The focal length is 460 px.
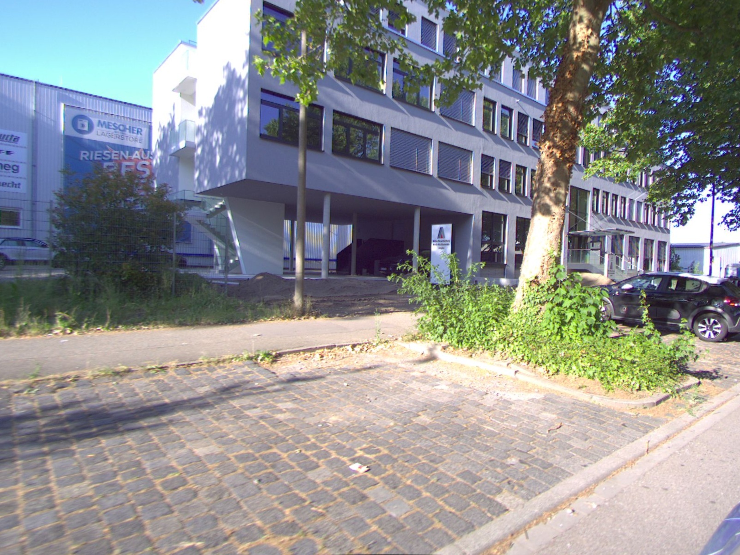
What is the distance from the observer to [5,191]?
103 ft

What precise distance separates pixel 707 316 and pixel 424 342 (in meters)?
7.50

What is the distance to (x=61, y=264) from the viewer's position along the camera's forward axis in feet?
34.3

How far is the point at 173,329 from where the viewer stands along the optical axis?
7.87m

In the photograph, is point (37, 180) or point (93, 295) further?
point (37, 180)

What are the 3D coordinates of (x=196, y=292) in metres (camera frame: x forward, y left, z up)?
(10.32, 3.83, -0.32)

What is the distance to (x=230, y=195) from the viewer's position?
918 inches

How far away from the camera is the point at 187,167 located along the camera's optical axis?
24.9m

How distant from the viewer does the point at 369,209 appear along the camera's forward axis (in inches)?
1094

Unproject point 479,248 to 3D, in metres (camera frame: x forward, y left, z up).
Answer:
(27.03, -6.53, 1.68)

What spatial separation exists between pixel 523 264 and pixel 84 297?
915 centimetres

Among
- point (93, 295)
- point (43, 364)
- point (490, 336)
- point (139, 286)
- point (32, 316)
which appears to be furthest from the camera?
point (139, 286)

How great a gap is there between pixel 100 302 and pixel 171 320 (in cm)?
193

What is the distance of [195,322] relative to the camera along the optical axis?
852 cm

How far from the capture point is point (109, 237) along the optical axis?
11.0 m

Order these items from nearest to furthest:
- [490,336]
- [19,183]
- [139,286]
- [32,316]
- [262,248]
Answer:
[490,336]
[32,316]
[139,286]
[262,248]
[19,183]

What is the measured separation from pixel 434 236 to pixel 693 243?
5615 centimetres

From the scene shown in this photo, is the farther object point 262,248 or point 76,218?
point 262,248

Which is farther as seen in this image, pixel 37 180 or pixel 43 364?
pixel 37 180

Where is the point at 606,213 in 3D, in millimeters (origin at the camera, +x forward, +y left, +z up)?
(37242, -19605, 5042)

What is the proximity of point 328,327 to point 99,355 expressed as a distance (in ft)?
12.5

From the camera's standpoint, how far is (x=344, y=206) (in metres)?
26.3

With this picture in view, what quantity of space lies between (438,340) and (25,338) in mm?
6009
